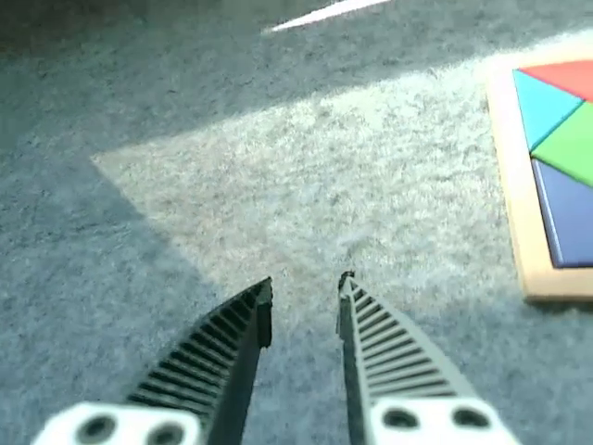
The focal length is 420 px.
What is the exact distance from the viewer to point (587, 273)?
0.485ft

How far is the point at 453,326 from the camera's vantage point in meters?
0.16

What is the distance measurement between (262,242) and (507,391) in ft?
0.37

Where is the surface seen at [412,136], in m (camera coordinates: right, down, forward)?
(0.056, -0.041, 0.200)

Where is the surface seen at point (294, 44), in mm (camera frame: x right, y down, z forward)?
(-1, -107, 252)

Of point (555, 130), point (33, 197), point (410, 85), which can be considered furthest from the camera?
point (33, 197)

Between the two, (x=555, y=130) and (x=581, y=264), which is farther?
(x=555, y=130)

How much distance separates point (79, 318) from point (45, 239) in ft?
0.19

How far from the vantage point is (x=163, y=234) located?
8.30 inches

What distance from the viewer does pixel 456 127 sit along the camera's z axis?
0.643ft

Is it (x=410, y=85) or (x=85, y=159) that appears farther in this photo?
(x=85, y=159)

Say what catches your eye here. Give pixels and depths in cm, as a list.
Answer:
- square wooden tray (521,185): 16.6 cm

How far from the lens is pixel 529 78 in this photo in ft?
0.62

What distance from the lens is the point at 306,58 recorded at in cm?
24.4

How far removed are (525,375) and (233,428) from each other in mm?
106

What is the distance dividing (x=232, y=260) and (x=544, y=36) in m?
0.19

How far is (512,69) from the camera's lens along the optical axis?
7.59 inches

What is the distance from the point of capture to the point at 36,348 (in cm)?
20.0
